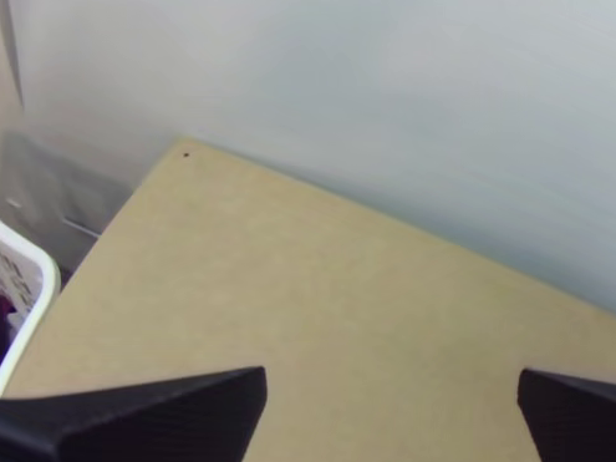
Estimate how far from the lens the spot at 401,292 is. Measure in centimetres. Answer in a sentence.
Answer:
The range from the camera to the spot at 401,292 is 43.7 cm.
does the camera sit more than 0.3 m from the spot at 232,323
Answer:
yes
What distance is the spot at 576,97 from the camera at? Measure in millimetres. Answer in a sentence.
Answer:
Along the camera's viewing axis, the spot at 576,97 is 319 mm out.
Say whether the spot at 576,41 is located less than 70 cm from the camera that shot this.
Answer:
yes
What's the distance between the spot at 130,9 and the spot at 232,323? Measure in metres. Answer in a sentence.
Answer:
Measured in 3D, the distance from the spot at 130,9 to the spot at 232,323 is 0.363 m.
